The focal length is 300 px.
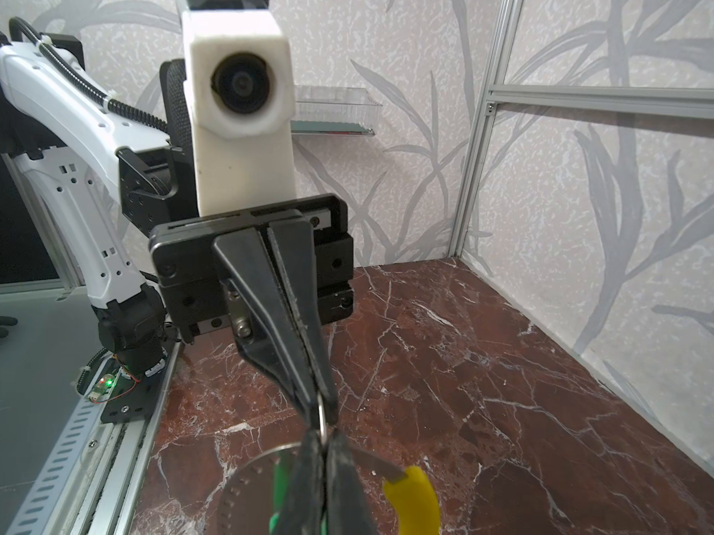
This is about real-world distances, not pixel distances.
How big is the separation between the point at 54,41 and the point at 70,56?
0.03 meters

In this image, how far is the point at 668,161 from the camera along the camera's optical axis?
19.25 inches

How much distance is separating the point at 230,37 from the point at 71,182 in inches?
15.21

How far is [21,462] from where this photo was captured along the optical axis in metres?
0.34

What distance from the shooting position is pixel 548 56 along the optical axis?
2.084ft

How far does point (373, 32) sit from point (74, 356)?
83.7 cm

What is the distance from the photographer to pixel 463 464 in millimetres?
412

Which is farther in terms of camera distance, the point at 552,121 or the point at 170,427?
the point at 552,121

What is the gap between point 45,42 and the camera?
0.27 metres

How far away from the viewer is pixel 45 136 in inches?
11.71

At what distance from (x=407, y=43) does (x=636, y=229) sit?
0.54 metres

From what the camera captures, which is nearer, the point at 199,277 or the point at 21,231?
the point at 199,277

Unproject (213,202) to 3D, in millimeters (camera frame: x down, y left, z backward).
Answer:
(-31, 73, -146)

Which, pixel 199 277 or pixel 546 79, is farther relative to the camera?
pixel 546 79

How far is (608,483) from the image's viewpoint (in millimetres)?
414

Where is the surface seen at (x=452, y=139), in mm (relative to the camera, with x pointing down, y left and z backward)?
(-304, -236, -806)

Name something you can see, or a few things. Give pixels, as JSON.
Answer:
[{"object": "ring", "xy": [321, 419]}, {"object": "curved yellow sleeve", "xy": [412, 500]}]

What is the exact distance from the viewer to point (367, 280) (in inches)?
30.39
